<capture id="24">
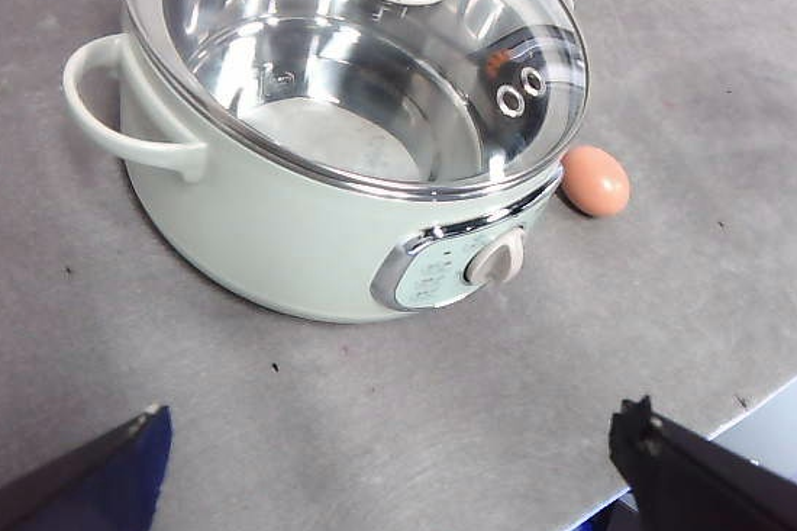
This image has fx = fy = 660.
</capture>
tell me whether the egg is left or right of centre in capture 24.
Right.
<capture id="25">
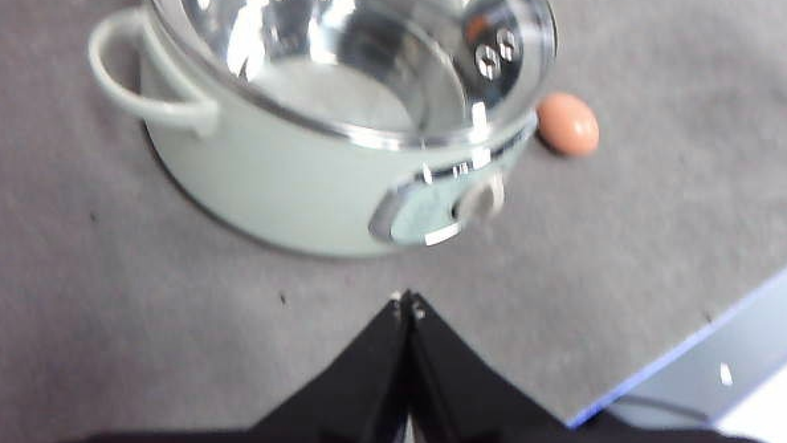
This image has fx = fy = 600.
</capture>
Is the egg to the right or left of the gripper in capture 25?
Right.
